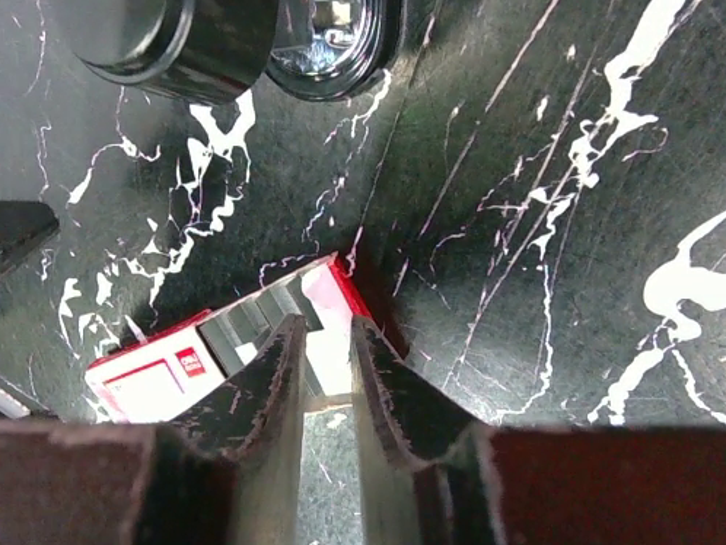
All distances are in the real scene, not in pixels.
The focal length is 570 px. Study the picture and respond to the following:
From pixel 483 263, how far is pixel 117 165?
0.393ft

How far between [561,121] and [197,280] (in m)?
0.12

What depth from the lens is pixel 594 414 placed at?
14.8 cm

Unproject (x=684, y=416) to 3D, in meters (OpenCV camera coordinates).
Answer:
(0.076, 0.034, 0.139)

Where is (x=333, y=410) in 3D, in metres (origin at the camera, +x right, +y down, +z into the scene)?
(-0.009, 0.043, 0.178)

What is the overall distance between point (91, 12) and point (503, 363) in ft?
0.40

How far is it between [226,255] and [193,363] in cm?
3.9

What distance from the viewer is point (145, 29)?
0.240 ft

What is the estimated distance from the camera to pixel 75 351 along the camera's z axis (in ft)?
0.76

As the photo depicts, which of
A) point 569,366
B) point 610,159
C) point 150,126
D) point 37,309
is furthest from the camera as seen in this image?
point 37,309

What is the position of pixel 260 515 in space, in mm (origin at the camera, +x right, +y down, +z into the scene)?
(-10, 23, 54)

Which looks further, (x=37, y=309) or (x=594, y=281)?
(x=37, y=309)

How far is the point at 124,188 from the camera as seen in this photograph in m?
0.18

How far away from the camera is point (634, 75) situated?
114mm

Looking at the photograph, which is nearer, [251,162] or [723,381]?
[723,381]

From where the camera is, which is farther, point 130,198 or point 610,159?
point 130,198

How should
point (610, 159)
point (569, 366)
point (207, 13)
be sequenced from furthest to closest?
point (569, 366)
point (610, 159)
point (207, 13)

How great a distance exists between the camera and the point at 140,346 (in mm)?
197

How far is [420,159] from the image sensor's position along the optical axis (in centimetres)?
13.9

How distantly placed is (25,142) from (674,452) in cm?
21.7

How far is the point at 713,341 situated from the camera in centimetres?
12.9

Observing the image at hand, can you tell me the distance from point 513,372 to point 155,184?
0.12 meters

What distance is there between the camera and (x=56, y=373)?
24.4 cm
